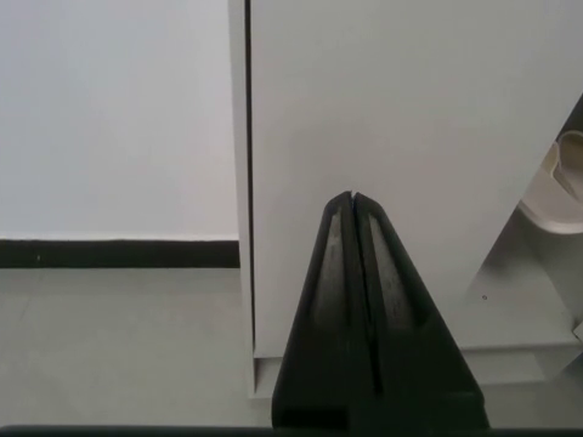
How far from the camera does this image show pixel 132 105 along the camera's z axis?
464 mm

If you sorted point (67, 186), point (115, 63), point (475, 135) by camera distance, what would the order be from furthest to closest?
point (67, 186), point (115, 63), point (475, 135)

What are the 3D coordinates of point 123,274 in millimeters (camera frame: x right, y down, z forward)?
(-255, 86, 621)

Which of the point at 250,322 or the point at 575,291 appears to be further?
the point at 575,291

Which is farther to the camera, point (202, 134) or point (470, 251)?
point (202, 134)

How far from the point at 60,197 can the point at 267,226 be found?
40.2 cm

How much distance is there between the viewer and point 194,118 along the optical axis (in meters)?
0.475

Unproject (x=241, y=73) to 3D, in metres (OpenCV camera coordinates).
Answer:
(-0.025, -0.071, 0.198)

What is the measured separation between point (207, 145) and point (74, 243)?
0.863 feet

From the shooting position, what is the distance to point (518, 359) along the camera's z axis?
537 millimetres

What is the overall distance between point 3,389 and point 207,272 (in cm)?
28.1

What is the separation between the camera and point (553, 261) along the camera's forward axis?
1.669 ft

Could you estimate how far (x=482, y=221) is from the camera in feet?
0.958

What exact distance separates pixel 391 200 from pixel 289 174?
0.074 metres

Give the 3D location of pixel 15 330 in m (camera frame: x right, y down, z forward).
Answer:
(-0.369, 0.151, 0.554)

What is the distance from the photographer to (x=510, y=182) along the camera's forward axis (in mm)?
267

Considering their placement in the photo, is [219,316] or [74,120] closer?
[74,120]

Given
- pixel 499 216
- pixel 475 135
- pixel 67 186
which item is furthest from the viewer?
pixel 67 186

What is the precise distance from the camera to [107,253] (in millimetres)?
608

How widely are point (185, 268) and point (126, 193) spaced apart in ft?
0.494

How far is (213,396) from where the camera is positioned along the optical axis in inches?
19.83

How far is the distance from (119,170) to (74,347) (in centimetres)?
24.2

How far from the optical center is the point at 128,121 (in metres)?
0.477
